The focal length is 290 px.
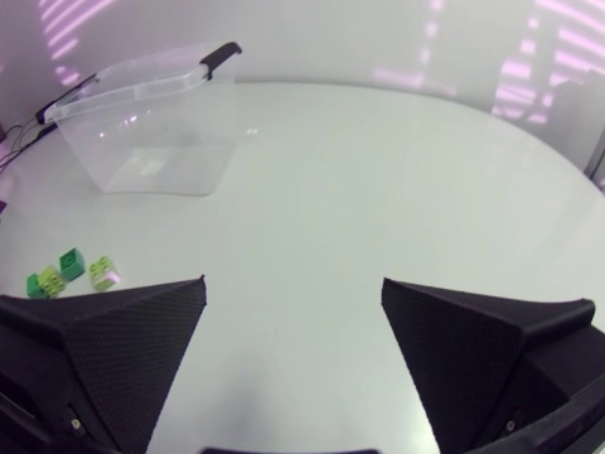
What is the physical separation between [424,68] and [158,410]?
0.745 meters

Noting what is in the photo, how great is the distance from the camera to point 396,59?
0.574 metres

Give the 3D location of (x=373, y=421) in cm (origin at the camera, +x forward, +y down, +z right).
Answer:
(19.3, 16.2, 5.9)

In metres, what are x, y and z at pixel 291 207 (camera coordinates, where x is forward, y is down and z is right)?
(0.363, -0.025, -0.014)

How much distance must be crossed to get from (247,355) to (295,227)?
159 mm

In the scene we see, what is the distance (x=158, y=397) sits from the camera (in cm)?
6.4

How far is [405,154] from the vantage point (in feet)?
1.420

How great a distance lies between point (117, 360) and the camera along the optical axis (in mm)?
50

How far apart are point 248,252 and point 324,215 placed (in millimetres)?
103

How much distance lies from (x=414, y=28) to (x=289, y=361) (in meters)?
0.684

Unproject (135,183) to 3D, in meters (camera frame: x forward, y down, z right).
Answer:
(0.385, -0.064, -0.257)

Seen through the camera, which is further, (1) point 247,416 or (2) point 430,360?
(1) point 247,416

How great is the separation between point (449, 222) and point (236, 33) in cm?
66.6

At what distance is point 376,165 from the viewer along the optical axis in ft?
1.360

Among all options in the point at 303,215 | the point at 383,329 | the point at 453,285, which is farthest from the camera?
the point at 303,215

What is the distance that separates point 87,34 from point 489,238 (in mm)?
1252

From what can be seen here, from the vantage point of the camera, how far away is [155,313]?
67 millimetres

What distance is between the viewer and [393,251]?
31.0 centimetres

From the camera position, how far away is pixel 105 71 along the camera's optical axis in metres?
0.371

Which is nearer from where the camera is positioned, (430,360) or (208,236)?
(430,360)

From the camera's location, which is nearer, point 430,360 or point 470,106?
point 430,360

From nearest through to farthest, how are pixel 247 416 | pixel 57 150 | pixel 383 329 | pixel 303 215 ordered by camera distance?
pixel 247 416 → pixel 383 329 → pixel 303 215 → pixel 57 150

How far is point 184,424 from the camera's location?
19.1 cm
